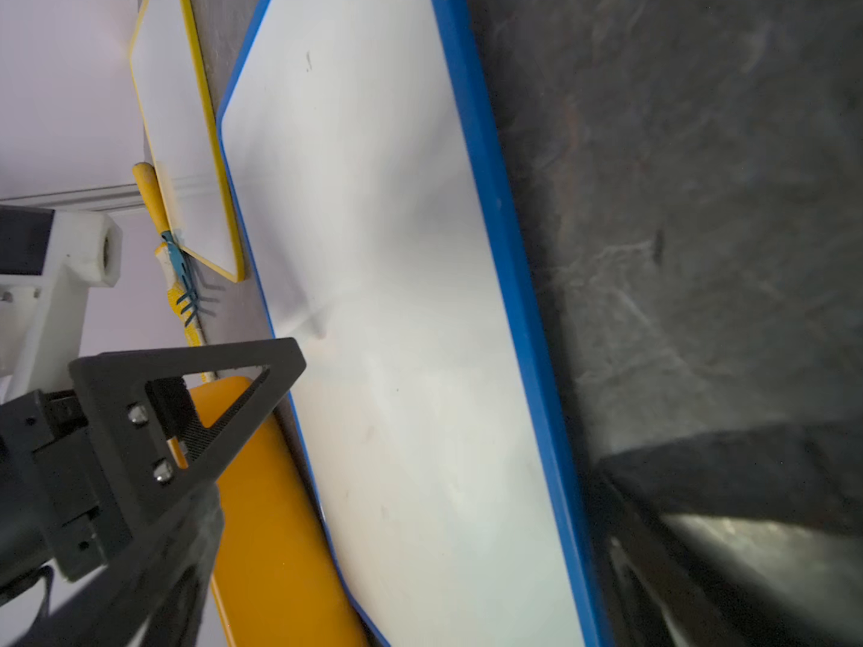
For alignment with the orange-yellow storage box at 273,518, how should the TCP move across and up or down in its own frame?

8.7 cm to the left, 16.8 cm down.

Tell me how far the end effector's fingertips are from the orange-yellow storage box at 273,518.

Approximately 22.0 cm.

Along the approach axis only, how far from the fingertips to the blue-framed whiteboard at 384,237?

Approximately 6.6 cm.

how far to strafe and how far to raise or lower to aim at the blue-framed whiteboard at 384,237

0.7 cm to the left, 3.8 cm up.

